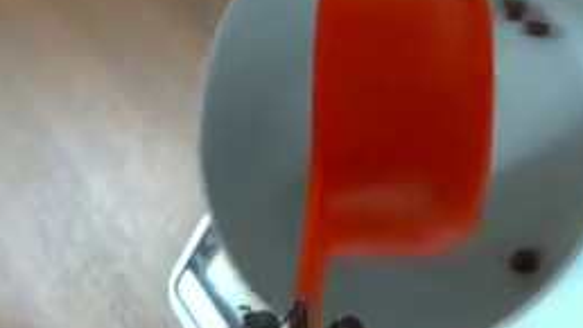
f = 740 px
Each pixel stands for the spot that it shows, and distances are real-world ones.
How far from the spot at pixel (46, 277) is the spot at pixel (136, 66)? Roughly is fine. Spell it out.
Twelve centimetres
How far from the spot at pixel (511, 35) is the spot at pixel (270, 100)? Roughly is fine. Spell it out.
Seven centimetres
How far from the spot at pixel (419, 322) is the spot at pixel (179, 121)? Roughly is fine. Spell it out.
Nineteen centimetres
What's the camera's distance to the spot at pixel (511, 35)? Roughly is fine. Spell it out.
Twenty centimetres
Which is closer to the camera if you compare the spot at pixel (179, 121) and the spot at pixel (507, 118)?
The spot at pixel (507, 118)
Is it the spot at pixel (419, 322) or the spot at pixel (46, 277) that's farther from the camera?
The spot at pixel (46, 277)
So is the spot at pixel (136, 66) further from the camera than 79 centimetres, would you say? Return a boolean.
False
